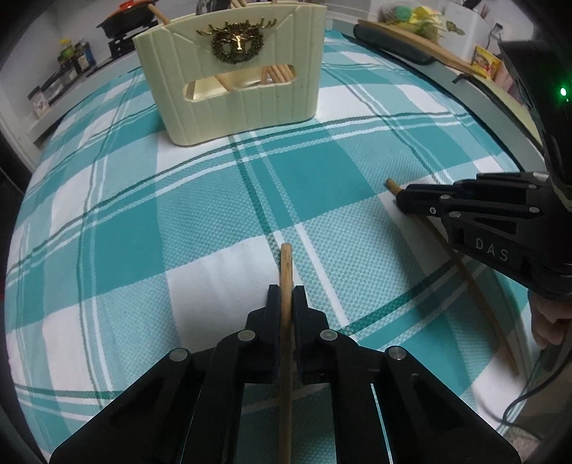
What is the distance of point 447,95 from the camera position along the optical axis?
275 millimetres

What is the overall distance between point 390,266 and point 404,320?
0.038 metres

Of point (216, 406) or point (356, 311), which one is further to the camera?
point (356, 311)

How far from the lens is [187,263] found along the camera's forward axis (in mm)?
136

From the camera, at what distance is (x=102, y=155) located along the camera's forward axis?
0.195 metres

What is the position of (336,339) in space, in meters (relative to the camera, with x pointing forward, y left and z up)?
(0.076, -0.020, -0.039)

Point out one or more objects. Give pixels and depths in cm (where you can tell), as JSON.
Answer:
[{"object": "teal-and-white plaid woven cloth", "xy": [200, 221], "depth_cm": 15.0}, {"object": "cream holder", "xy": [235, 78]}, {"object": "white shelf", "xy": [53, 110]}, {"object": "orange lid", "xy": [127, 8]}]

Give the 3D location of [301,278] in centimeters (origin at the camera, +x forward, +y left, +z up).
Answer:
(13.2, -1.1, -2.5)

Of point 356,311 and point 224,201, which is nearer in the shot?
point 356,311

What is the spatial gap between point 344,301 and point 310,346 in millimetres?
56

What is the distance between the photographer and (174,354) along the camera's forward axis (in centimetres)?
6.4

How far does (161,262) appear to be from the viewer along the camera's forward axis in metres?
0.136

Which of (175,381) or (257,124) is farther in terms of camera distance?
(257,124)

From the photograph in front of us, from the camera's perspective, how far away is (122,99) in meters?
0.268

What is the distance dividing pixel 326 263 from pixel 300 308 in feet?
0.140

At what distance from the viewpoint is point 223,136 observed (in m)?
0.191

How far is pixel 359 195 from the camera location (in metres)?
0.161

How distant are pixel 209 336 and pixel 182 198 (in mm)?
106
